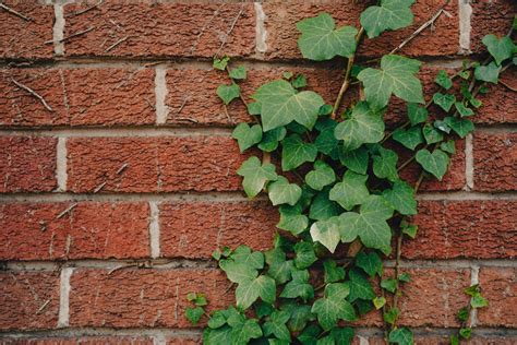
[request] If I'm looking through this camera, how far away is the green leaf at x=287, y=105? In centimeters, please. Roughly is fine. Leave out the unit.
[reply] 75
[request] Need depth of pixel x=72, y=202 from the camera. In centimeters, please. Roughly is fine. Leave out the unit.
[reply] 78
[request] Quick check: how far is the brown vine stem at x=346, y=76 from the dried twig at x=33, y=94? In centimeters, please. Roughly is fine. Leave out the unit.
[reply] 33
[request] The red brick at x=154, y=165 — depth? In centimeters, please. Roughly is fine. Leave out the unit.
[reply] 78
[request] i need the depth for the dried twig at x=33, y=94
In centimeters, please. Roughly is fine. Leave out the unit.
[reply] 77
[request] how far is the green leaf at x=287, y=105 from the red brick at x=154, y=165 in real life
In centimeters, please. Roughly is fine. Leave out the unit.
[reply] 15
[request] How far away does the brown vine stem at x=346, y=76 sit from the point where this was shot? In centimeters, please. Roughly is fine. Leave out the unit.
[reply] 78
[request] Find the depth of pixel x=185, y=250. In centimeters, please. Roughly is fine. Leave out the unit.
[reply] 78
